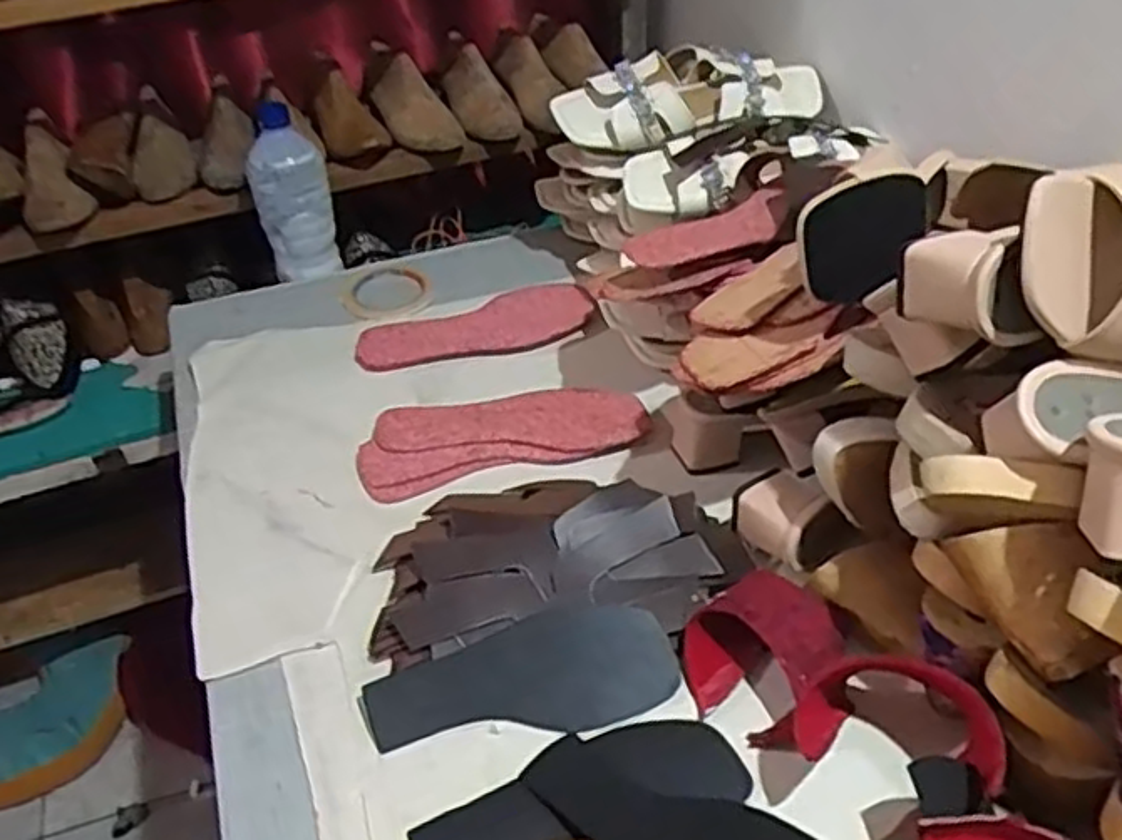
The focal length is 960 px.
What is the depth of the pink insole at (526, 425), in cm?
86.6
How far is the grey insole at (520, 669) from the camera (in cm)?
65.9
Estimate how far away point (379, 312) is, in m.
1.047
